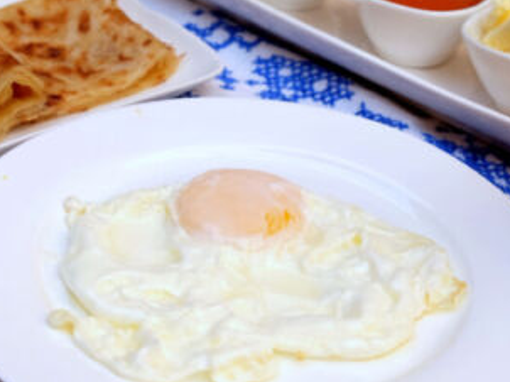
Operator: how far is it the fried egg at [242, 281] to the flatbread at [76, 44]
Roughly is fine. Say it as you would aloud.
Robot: Eighteen centimetres.
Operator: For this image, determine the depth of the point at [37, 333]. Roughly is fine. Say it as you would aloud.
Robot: Forty-nine centimetres.
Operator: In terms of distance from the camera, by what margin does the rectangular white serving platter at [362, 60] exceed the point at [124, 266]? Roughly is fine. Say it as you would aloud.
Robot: Fifteen centimetres.
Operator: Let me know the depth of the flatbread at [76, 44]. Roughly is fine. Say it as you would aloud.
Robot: Sixty-six centimetres.
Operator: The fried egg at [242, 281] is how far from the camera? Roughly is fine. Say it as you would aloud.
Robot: Fifty-two centimetres.
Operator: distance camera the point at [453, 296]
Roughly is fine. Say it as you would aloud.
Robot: Fifty-two centimetres.
